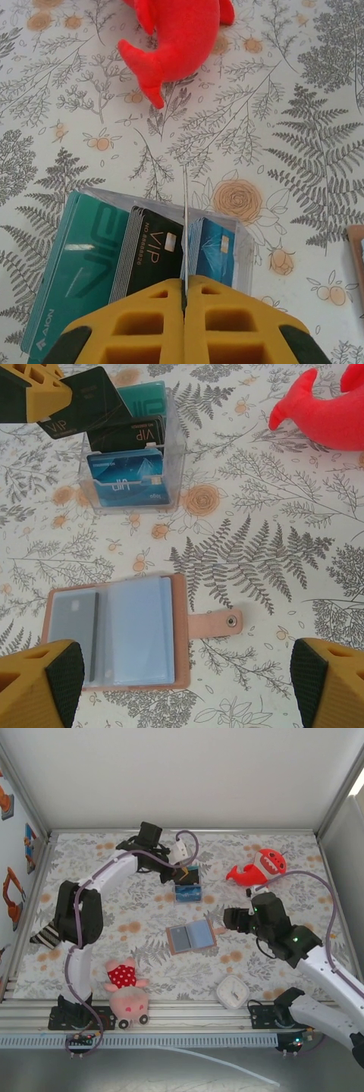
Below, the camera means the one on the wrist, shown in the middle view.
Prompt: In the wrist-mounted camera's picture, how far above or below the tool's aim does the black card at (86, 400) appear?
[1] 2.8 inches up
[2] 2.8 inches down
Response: 1

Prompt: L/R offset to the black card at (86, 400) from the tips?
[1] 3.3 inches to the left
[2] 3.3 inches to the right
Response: 1

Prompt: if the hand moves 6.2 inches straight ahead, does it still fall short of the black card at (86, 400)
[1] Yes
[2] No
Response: 1

